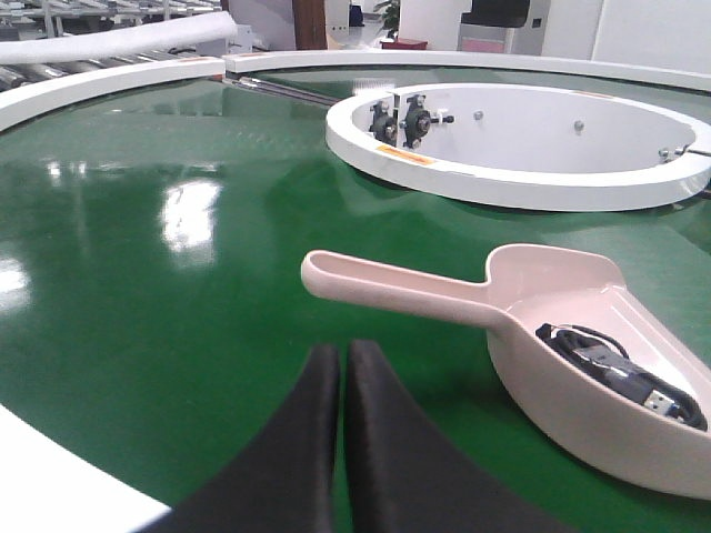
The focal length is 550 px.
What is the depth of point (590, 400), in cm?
28.1
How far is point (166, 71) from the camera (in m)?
1.245
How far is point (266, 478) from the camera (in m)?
0.069
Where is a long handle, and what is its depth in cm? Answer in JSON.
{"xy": [334, 277], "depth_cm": 30.2}
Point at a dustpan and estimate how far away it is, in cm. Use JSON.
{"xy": [537, 285], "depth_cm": 45.0}
